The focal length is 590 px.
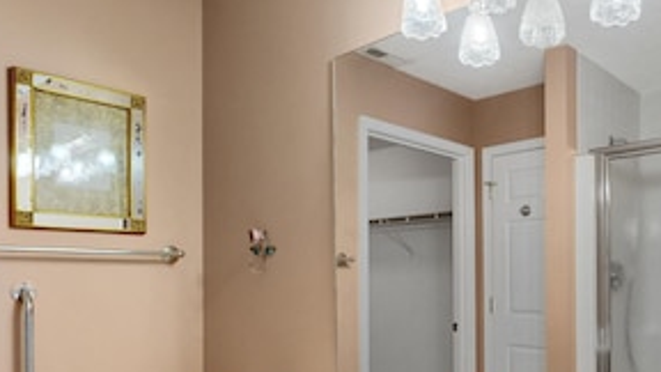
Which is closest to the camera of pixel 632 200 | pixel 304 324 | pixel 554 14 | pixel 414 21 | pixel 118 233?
pixel 632 200

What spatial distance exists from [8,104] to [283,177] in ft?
2.81

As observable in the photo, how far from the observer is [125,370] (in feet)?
7.17

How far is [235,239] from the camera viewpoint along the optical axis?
2250 mm

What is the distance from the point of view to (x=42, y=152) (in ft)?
7.00

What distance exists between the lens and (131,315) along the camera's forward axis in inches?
87.7

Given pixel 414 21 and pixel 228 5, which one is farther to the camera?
pixel 228 5

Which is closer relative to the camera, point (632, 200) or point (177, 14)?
point (632, 200)

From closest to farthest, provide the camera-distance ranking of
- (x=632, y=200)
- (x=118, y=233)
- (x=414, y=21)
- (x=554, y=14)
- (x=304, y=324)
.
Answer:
(x=632, y=200) → (x=554, y=14) → (x=414, y=21) → (x=304, y=324) → (x=118, y=233)

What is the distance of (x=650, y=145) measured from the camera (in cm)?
107

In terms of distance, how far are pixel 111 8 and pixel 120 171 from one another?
0.57 m

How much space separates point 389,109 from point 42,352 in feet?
4.43

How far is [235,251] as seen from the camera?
2243 millimetres

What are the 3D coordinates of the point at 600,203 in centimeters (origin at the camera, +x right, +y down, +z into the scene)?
(56, 3, 115)

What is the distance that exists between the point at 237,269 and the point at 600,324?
4.61 feet

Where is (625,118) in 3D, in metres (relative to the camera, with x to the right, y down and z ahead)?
(0.60, -0.14, 1.13)

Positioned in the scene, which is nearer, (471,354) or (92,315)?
(471,354)

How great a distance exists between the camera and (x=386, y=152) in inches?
67.8

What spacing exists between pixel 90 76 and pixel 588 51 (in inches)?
66.7

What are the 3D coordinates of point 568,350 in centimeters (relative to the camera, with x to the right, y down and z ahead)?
(52, 36, 119)

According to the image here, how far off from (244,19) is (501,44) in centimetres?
116

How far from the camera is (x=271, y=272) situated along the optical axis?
81.0 inches

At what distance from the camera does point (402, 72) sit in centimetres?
171
